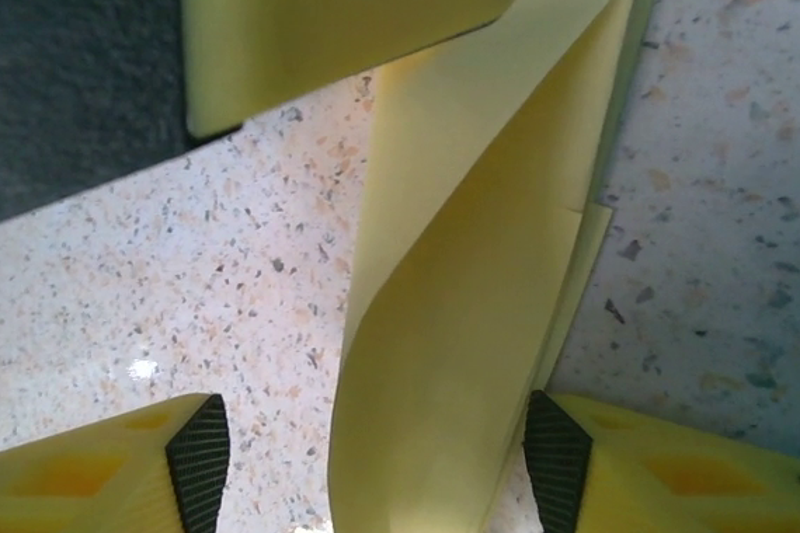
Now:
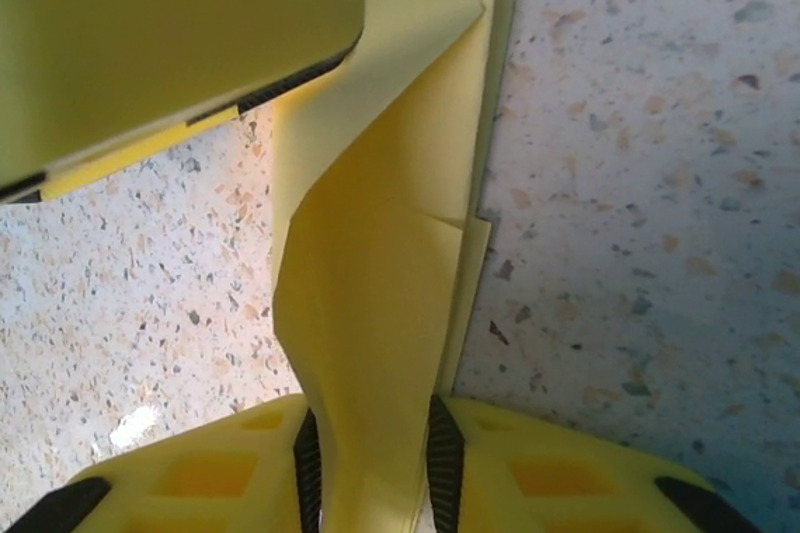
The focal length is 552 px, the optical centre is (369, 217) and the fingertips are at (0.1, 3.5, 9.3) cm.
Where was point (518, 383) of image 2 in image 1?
[630, 362]
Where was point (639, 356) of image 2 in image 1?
[769, 349]
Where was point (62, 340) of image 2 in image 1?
[130, 273]
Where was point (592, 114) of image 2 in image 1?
[754, 102]
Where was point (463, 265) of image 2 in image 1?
[580, 246]
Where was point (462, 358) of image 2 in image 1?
[570, 332]
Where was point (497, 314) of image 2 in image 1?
[616, 293]
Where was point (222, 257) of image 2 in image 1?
[316, 208]
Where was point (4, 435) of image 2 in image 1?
[60, 358]
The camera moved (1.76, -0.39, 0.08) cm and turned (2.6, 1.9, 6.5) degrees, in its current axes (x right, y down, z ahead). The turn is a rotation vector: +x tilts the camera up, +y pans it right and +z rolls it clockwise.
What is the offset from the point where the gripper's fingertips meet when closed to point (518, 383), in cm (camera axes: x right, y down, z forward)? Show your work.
Match in image 1: (630, 362)
Lens distortion: small
Without the rotation = (630, 362) rotated by (-2.6, -1.9, -6.5) degrees = (627, 357)
Disparity in x = 627 - 518 = 109 px
Pixels from centre = 627 - 369 = 258 px
Depth = (focal length * move right - pixels from centre * move ahead) / disparity = (552 * 1.76 - 258 * 0.08) / 109 = (971.52 - 20.64) / 109 = 950.88 / 109 = 8.7 cm
Right of the camera = (x - centre x) * depth / focal length = (518 - 369) * 8.7 / 552 = 2.3 cm
Down from the camera = (y - centre y) * depth / focal length = (383 - 217) * 8.7 / 552 = 2.6 cm
Offset = (right, down, depth) - fingertips = (2.3, 2.6, 8.7) - (0.1, 3.5, 9.3) = (2.2, -0.9, -0.6) cm
Would closing now pinch that exact spot? maybe
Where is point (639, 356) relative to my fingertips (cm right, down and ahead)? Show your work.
Match in image 1: (769, 349)
Lens distortion: small
Without the rotation = (769, 349) rotated by (-2.6, -1.9, -6.5) degrees = (759, 328)
Disparity in x = 759 - 639 = 120 px
Pixels from centre = 759 - 369 = 390 px
Depth = (focal length * move right - pixels from centre * move ahead) / disparity = (552 * 1.76 - 390 * 0.08) / 120 = (971.52 - 31.2) / 120 = 940.32 / 120 = 7.8 cm
Right of the camera = (x - centre x) * depth / focal length = (639 - 369) * 7.8 / 552 = 3.8 cm
Down from the camera = (y - centre y) * depth / focal length = (356 - 217) * 7.8 / 552 = 2.0 cm
Offset = (right, down, depth) - fingertips = (3.8, 2.0, 7.8) - (0.1, 3.5, 9.3) = (3.7, -1.5, -1.5) cm
Would closing now pinch that exact spot? no
